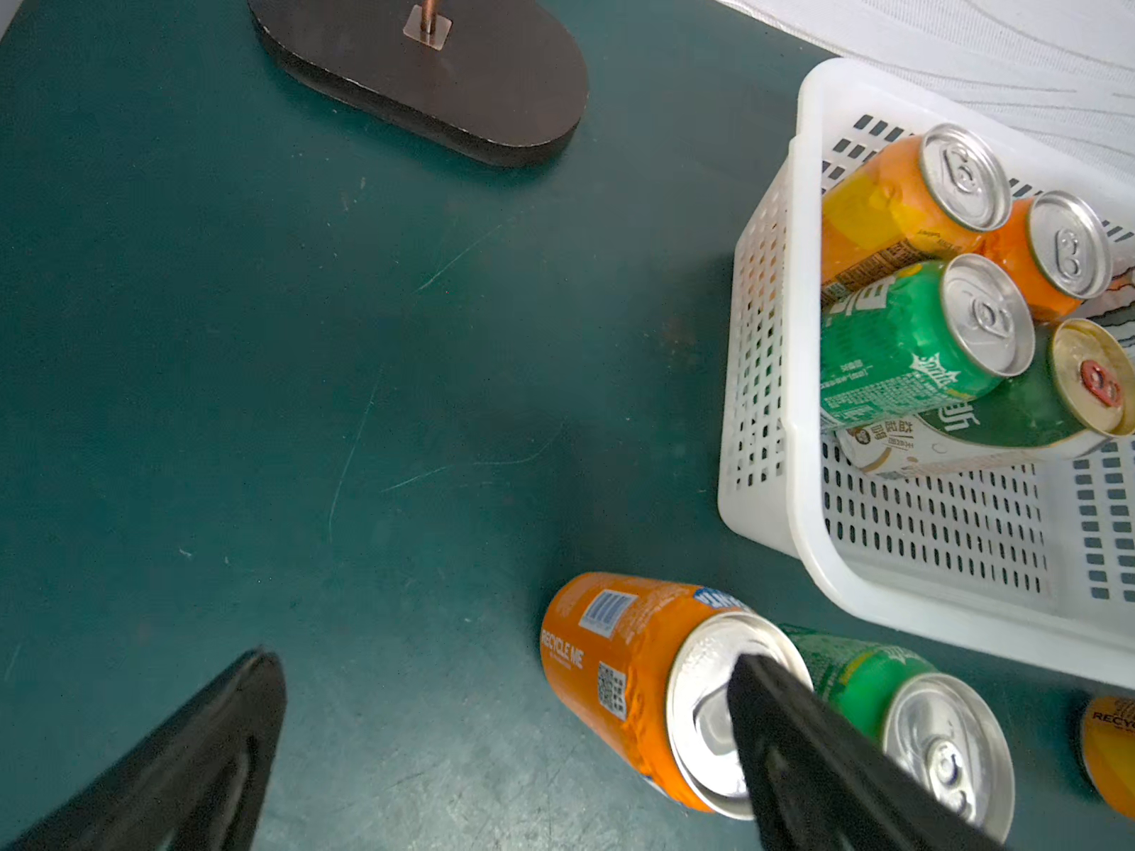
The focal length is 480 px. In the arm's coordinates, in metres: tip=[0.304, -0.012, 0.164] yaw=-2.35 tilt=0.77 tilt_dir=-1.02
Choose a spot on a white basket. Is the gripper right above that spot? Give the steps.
White basket: pixel (1036, 565)
Going straight down, the gripper lands at: (437, 606)
Offset right in the image ≈ 0.410 m
Offset up in the image ≈ 0.015 m
Image right, in the arm's axes = (cos(yaw), sin(yaw)) = (cos(-2.35), sin(-2.35)) = (-0.703, -0.711)
Image up, in the arm's axes = (-sin(yaw), cos(yaw)) = (0.711, -0.703)
Move = offset right * image right + offset up * image up = 0.410 * (-0.703, -0.711) + 0.015 * (0.711, -0.703) = (-0.278, -0.302) m
Target = tip + move = (0.304, -0.012) + (-0.278, -0.302) = (0.026, -0.314) m
Distance to move = sqrt((-0.278)^2 + (-0.302)^2) = 0.410 m
Lined up (within 0.02 m)? 0.410 >= 0.02, so no
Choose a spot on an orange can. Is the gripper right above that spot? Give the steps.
Orange can: pixel (644, 642)
Going straight down, the gripper lands at: (437, 606)
Offset right in the image ≈ 0.059 m
Offset up in the image ≈ -0.003 m
Image right, in the arm's axes = (cos(yaw), sin(yaw)) = (cos(-2.35), sin(-2.35)) = (-0.703, -0.711)
Image up, in the arm's axes = (-sin(yaw), cos(yaw)) = (0.711, -0.703)
Move = offset right * image right + offset up * image up = 0.059 * (-0.703, -0.711) + (-0.003) * (0.711, -0.703) = (-0.044, -0.040) m
Target = tip + move = (0.304, -0.012) + (-0.044, -0.040) = (0.260, -0.052) m
Distance to move = sqrt((-0.044)^2 + (-0.040)^2) = 0.059 m
Lined up (within 0.02 m)? 0.059 >= 0.02, so no
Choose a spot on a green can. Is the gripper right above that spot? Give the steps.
Green can: pixel (928, 338)
Going straight down, the gripper lands at: (437, 606)
Offset right in the image ≈ 0.198 m
Offset up in the image ≈ 0.107 m
Image right, in the arm's axes = (cos(yaw), sin(yaw)) = (cos(-2.35), sin(-2.35)) = (-0.703, -0.711)
Image up, in the arm's axes = (-sin(yaw), cos(yaw)) = (0.711, -0.703)
Move = offset right * image right + offset up * image up = 0.198 * (-0.703, -0.711) + 0.107 * (0.711, -0.703) = (-0.063, -0.216) m
Target = tip + move = (0.304, -0.012) + (-0.063, -0.216) = (0.241, -0.228) m
Distance to move = sqrt((-0.063)^2 + (-0.216)^2) = 0.225 m
Lined up (within 0.02 m)? 0.225 >= 0.02, so no
